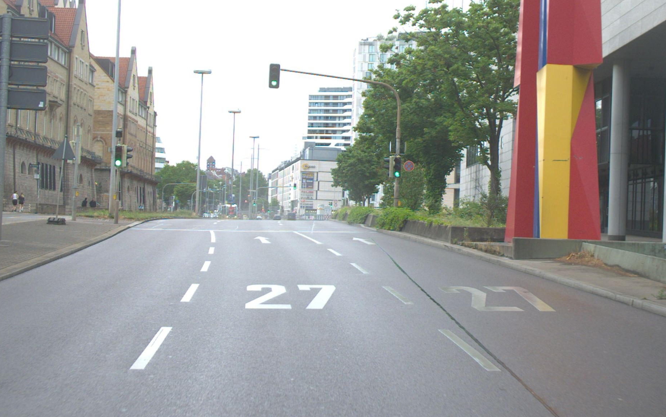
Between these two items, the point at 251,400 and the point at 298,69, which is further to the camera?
the point at 298,69

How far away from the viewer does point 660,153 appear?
51.0m

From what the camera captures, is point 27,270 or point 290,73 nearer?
point 27,270

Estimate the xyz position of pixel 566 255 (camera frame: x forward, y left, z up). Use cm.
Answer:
(2566, -484, -96)

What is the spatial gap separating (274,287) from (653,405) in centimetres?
1068

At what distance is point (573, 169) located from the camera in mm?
27288

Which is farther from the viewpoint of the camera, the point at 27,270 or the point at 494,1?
the point at 494,1

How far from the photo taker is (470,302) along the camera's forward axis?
1716 centimetres

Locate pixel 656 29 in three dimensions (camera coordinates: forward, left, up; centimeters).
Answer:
(4027, -1053, 577)

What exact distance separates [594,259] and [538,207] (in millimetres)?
6825

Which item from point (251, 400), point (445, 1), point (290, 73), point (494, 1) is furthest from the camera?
point (290, 73)

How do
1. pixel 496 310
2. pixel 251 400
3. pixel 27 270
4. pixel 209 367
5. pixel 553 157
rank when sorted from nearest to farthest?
pixel 251 400 < pixel 209 367 < pixel 496 310 < pixel 27 270 < pixel 553 157

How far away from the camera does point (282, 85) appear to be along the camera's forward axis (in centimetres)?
4926

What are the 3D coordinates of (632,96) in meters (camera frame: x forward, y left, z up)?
(46.23, -11.19, 4.14)

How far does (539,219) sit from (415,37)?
14326 millimetres

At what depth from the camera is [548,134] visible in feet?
102

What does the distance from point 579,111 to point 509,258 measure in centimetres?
388

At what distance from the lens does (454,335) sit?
13.4m

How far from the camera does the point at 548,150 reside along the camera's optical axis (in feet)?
102

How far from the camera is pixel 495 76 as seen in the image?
1672 inches

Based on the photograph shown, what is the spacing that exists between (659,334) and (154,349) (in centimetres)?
561

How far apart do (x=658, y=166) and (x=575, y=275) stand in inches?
1351

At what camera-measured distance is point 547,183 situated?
102 feet
